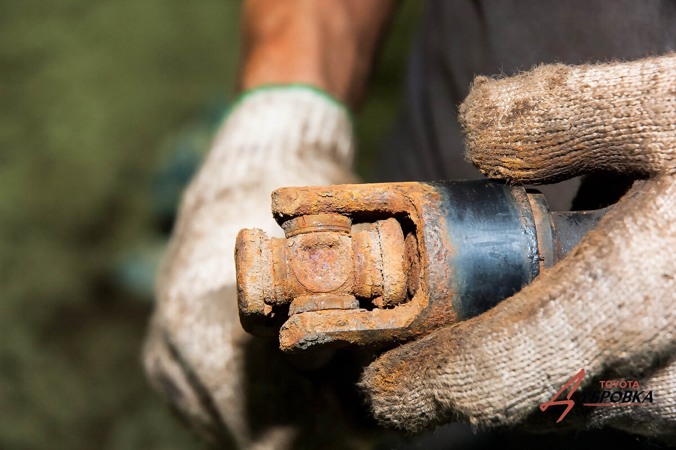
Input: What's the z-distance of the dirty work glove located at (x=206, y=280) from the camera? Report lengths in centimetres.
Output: ~32.5 centimetres.
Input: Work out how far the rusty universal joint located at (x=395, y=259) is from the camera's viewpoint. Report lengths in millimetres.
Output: ~226 millimetres.
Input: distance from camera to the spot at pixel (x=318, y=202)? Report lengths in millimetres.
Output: ~231 millimetres.
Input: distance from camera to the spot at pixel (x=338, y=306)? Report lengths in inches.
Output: ~8.9 inches.
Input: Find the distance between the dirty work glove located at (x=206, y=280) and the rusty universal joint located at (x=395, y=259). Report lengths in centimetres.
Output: ~12.4 centimetres.
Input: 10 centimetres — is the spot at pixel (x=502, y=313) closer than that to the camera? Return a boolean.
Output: False
